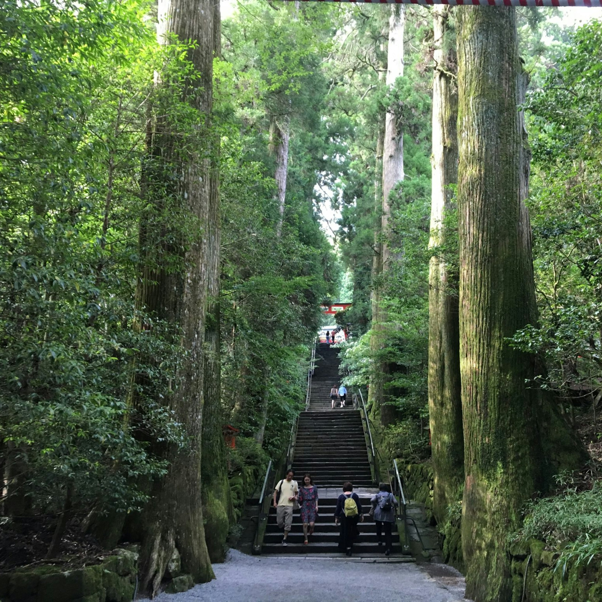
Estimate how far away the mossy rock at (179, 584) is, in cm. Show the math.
Edge pixels: (164, 591), (194, 584)
Real size ≈ 34.1 cm
Size in pixels = sqrt((194 - 164)^2 + (591 - 584)^2) = 31 px
Focal length ≈ 580 px
Depth = focal length * real size / size in pixels = 580 * 34.1 / 31 = 638.0 cm
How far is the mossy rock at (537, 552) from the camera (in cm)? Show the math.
Edge pixels: (539, 540), (535, 570)
Real size ≈ 27.2 cm
Size in pixels = sqrt((539 - 535)^2 + (570 - 540)^2) = 30 px
Depth = focal length * real size / size in pixels = 580 * 27.2 / 30 = 525.9 cm
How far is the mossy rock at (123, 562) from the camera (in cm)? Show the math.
Edge pixels: (104, 562), (137, 562)
Real size ≈ 31.0 cm
Size in pixels = 137 - 104 = 33 px
Depth = focal length * real size / size in pixels = 580 * 31.0 / 33 = 544.8 cm
